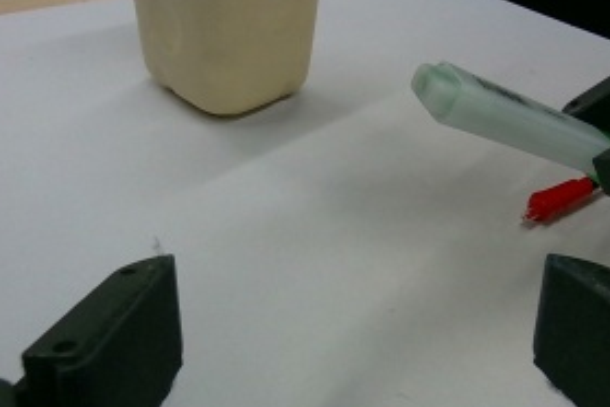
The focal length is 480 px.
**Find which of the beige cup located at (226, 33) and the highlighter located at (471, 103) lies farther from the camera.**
Comparing the beige cup located at (226, 33) with the highlighter located at (471, 103), the object at greater depth is the beige cup.

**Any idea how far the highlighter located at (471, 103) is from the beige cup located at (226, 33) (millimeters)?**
A string stretched from the highlighter located at (471, 103) to the beige cup located at (226, 33) would measure 142 millimeters.

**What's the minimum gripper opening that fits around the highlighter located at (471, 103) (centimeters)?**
The span of the highlighter located at (471, 103) from edge to edge is 1.7 centimeters.

